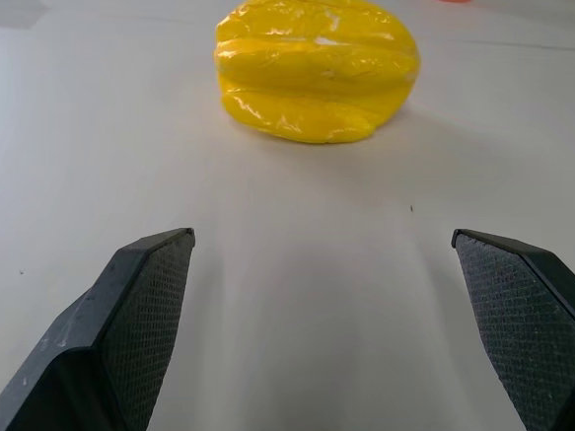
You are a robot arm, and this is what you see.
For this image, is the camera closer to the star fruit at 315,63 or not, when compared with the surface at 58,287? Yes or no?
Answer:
No
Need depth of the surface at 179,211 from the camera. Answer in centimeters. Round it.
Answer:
Approx. 15 cm
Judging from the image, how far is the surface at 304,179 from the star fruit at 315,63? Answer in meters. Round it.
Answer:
Approx. 0.05 m
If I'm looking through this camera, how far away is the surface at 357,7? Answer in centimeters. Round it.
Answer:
Approx. 18 cm
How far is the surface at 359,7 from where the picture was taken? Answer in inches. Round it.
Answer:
Approx. 7 in
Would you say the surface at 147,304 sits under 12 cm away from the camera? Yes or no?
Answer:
Yes
